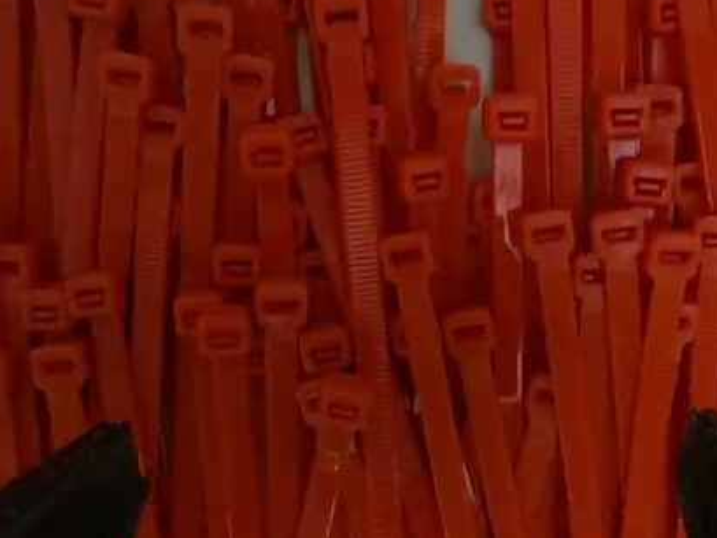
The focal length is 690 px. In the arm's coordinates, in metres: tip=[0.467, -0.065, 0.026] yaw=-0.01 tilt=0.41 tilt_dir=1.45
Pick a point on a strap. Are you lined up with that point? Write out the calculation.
Strap: at (549, 232)
Going straight down, the gripper lands at: (400, 377)
Offset right in the picture ≈ 0.028 m
Offset up in the picture ≈ 0.027 m
Picture right, in the arm's axes = (cos(yaw), sin(yaw)) = (cos(-0.01), sin(-0.01)) = (1.000, -0.010)
Picture up, in the arm's axes = (-sin(yaw), cos(yaw)) = (0.010, 1.000)
Move = offset right × picture right + offset up × picture up = 0.028 × (1.000, -0.010) + 0.027 × (0.010, 1.000) = (0.028, 0.027) m
Target = tip + move = (0.467, -0.065) + (0.028, 0.027) = (0.495, -0.038) m
Distance to move = √(0.028² + 0.027²) = 0.039 m
Lined up (within 0.02 m)? 0.039 ≥ 0.02, so no
